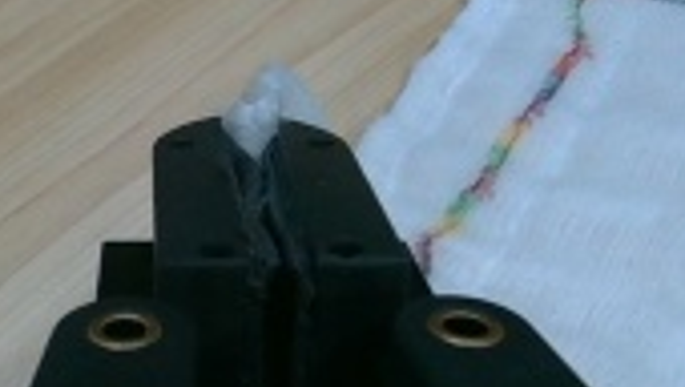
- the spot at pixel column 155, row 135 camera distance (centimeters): 22.4
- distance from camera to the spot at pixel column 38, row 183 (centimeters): 21.0
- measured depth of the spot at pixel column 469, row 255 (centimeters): 21.3
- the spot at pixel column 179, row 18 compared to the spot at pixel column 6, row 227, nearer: spot at pixel column 6, row 227
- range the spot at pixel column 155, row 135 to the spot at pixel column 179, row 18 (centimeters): 4.3
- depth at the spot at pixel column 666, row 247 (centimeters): 22.2
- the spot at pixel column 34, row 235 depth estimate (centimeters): 20.1
